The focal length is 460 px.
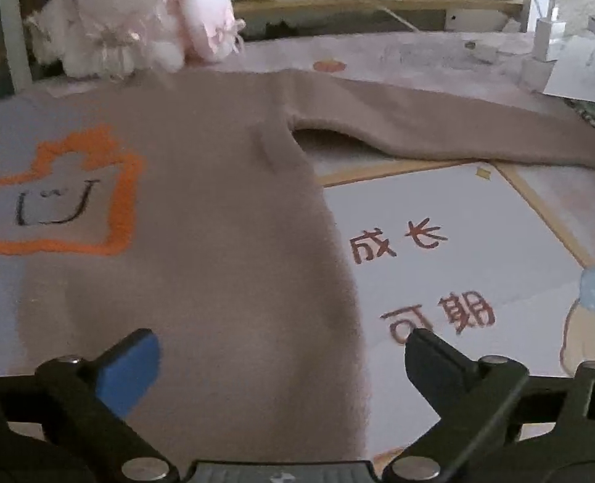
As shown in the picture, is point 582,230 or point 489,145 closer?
point 582,230

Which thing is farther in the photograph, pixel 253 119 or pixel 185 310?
pixel 253 119

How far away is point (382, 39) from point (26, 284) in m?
0.505

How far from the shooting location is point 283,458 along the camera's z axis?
0.173 m

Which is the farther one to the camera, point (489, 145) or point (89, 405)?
point (489, 145)

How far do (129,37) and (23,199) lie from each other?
0.771 feet

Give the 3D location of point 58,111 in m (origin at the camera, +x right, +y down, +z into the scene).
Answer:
(-0.246, -0.133, 0.416)

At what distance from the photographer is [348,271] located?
0.246 m

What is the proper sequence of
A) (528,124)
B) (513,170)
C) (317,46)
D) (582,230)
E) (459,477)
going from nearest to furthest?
1. (459,477)
2. (582,230)
3. (513,170)
4. (528,124)
5. (317,46)

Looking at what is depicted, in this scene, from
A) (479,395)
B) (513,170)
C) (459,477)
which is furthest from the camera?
(513,170)

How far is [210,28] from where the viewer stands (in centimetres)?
45.6

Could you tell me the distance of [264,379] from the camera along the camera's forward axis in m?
0.201

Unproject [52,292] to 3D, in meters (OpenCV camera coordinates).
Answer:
(-0.133, 0.029, 0.226)

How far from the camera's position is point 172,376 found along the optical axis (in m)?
0.198

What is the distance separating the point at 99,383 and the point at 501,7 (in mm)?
746

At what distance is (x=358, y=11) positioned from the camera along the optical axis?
0.573 metres

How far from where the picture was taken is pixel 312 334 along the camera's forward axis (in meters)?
0.220

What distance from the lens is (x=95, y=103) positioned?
423mm

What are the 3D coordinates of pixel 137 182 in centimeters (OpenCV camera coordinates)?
(-11.4, -4.2, 31.4)

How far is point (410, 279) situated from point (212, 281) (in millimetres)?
111

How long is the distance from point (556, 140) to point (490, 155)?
0.284 feet

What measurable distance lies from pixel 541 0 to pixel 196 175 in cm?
61.0

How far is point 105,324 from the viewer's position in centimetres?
21.6
